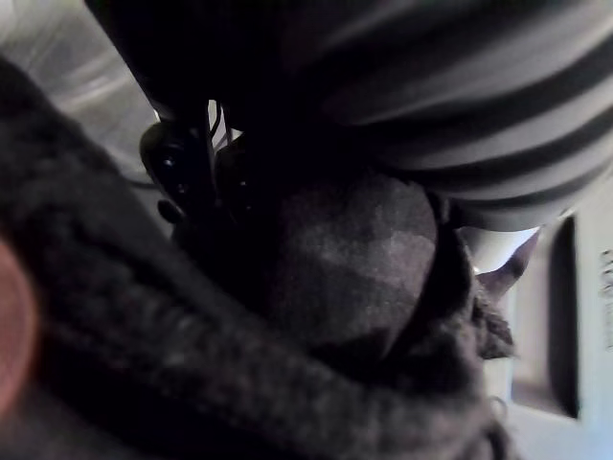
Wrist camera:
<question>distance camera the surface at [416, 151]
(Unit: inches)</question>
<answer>The surface at [416, 151] sits about 2.8 in away.</answer>
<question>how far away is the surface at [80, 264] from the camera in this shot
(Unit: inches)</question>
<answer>The surface at [80, 264] sits about 2.4 in away.</answer>
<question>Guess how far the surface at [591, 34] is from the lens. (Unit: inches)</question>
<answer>The depth is 1.7 in.</answer>
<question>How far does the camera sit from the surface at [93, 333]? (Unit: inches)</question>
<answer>I'd estimate 2.5 in.</answer>
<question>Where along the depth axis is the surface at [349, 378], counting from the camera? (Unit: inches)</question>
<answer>2.7 in or so.</answer>
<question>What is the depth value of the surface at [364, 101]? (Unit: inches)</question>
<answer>2.4 in from the camera.</answer>
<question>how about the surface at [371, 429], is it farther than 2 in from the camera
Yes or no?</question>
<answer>Yes</answer>
